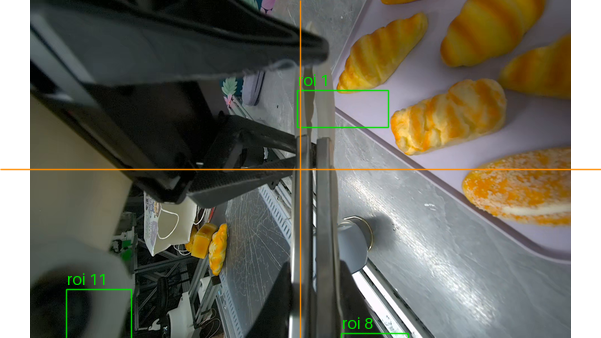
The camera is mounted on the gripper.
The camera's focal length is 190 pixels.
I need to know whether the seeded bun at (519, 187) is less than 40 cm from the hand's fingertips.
Yep

